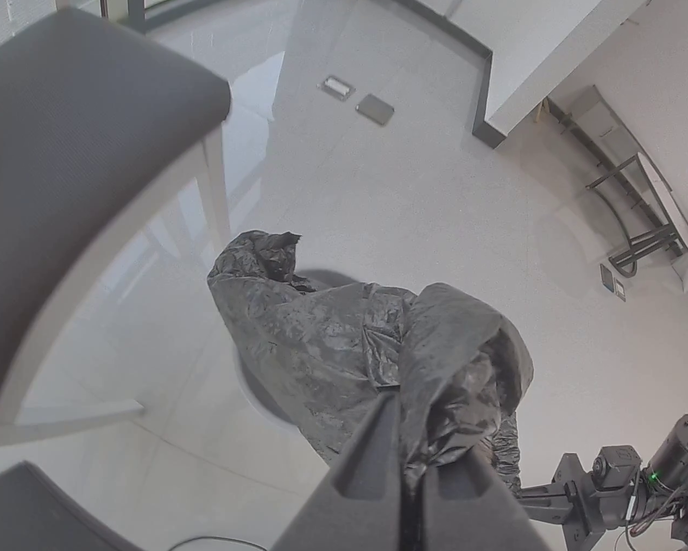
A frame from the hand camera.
Looking at this photo, would you say the point at (324, 225) is nearer to the camera than the point at (409, 158)? Reply YES or NO.
YES
Looking at this photo, would you say the point at (568, 258) is nearer to the camera than the point at (488, 295)? Reply YES or NO.
NO
Looking at this photo, would you say the point at (478, 99) is nearer to the camera than the point at (553, 42)? Reply YES or NO.
NO
What's the camera's distance to the point at (419, 279)? Measure in inches.
28.8
Straight-line distance, the point at (553, 42) to the point at (409, 158)? Measure in inches.
30.3
Quick check: how far is the point at (419, 279) from the point at (478, 99)? Measure in inches.
48.6
